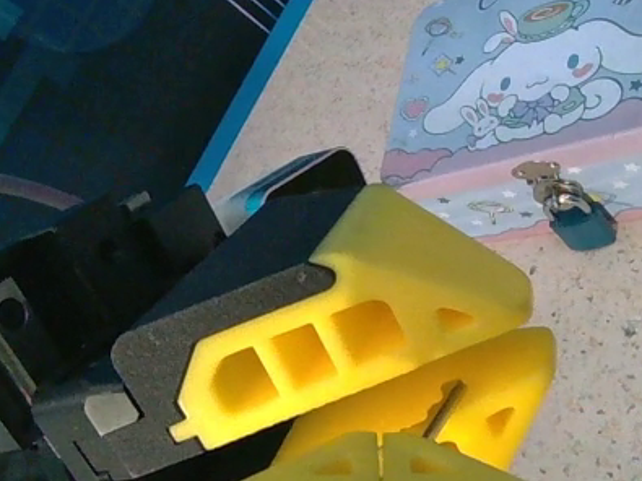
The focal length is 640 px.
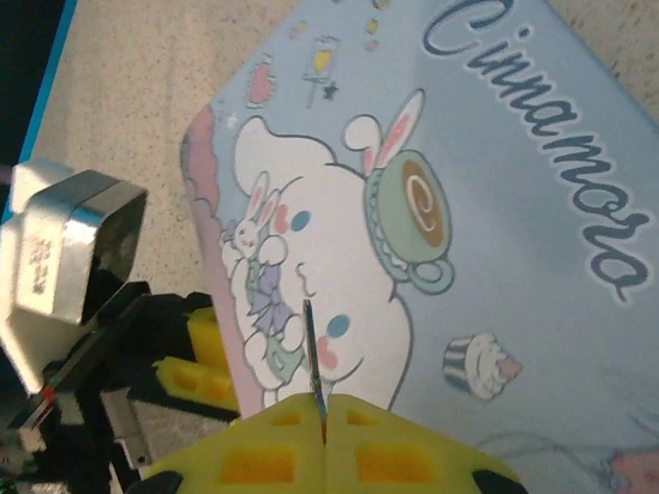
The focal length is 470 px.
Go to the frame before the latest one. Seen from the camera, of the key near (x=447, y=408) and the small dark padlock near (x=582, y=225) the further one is the small dark padlock.
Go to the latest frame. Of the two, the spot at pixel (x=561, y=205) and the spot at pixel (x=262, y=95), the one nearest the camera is the spot at pixel (x=561, y=205).
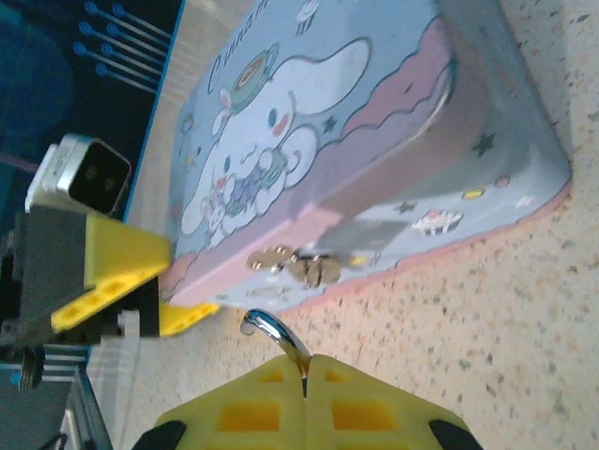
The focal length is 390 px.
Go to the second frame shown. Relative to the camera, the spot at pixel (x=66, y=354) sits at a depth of eighteen centimetres.
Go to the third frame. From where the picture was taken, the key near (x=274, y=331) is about nine centimetres away.
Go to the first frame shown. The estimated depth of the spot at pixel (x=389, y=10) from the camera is fifty-six centimetres.
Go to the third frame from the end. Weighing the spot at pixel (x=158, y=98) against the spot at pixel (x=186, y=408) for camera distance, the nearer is the spot at pixel (x=186, y=408).
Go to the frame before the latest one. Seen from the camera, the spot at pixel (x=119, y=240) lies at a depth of sixteen centimetres.
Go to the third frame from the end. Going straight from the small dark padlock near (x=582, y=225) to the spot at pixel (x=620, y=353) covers six centimetres.
